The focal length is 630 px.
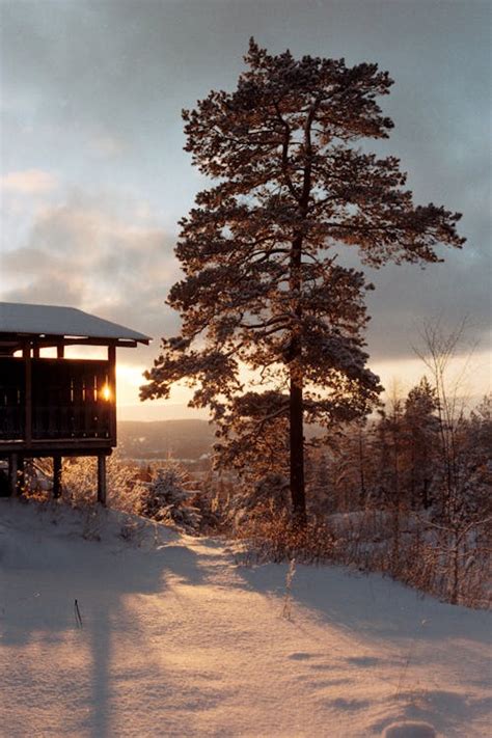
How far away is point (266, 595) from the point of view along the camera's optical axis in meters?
8.42

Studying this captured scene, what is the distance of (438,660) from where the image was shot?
5.83m

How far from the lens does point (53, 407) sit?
14898 millimetres

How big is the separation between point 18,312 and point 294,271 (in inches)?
265

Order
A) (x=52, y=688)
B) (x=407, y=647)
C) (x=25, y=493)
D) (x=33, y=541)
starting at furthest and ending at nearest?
1. (x=25, y=493)
2. (x=33, y=541)
3. (x=407, y=647)
4. (x=52, y=688)

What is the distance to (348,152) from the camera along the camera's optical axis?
51.6 feet

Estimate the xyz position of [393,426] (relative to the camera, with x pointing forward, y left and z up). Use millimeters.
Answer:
(45188, -10555, -4074)

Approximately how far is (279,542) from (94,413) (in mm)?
6086

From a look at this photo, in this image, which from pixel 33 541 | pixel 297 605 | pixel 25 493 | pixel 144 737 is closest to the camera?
pixel 144 737

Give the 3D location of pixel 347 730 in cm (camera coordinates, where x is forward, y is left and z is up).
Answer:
(415, -66, -237)

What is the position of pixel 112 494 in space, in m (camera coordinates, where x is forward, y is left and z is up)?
(18.58, 3.91, -3.68)

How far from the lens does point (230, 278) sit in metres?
15.6

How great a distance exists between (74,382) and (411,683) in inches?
461

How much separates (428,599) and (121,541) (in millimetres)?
6173

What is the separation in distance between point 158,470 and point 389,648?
59.3 feet

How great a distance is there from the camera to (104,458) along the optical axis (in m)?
16.0

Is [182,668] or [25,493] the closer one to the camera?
[182,668]

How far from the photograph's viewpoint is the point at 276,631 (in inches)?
259

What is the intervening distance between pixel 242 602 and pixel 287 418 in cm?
934

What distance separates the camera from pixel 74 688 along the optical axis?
15.5 ft

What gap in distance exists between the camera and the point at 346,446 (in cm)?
5466

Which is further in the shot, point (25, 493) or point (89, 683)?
point (25, 493)

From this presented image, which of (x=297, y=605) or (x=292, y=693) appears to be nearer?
(x=292, y=693)
